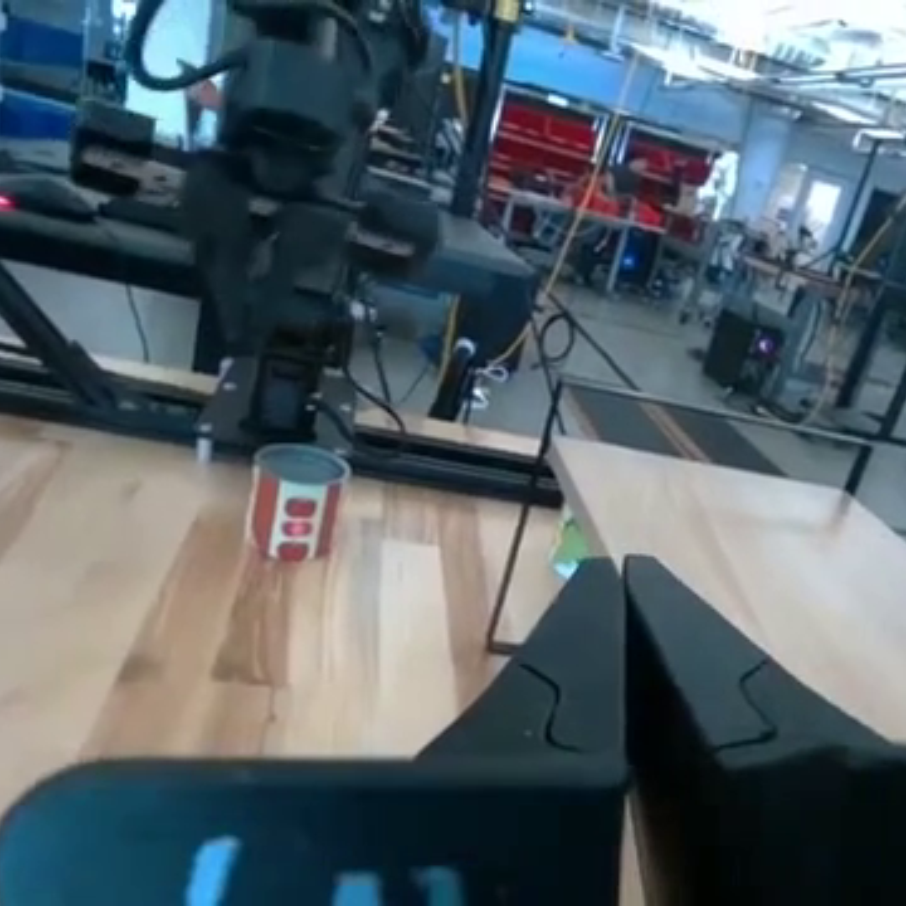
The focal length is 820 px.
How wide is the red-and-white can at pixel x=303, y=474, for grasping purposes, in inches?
The red-and-white can at pixel x=303, y=474 is roughly 2.2 in across.

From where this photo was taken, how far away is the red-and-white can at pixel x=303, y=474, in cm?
From the viewpoint of this photo, the red-and-white can at pixel x=303, y=474 is 54.7 cm away.

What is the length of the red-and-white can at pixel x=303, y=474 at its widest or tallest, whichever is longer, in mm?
The actual length of the red-and-white can at pixel x=303, y=474 is close to 80 mm.

